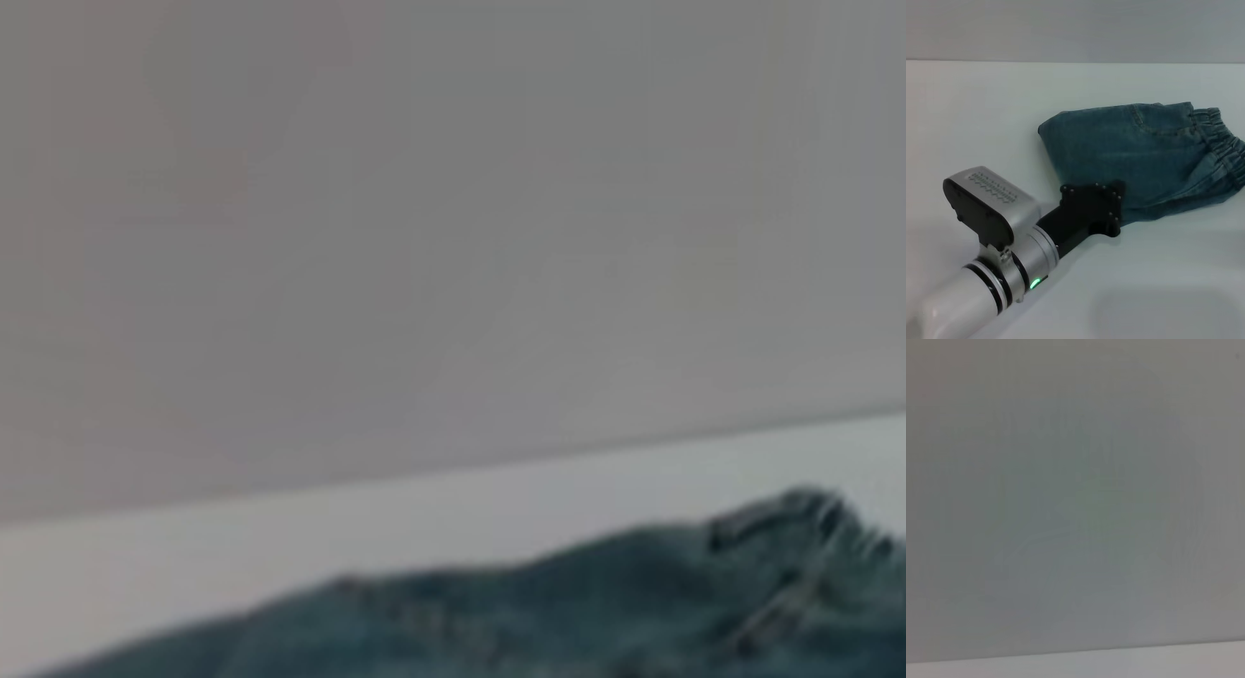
[INFO] the spot at (858, 297) or the spot at (491, 214) nearer camera: the spot at (491, 214)
[INFO] the spot at (361, 148) distance from viewpoint: 47.0 cm
[INFO] the spot at (192, 334) or the spot at (687, 476) farther away: the spot at (687, 476)
[INFO] the spot at (723, 351) camera distance: 59.0 cm
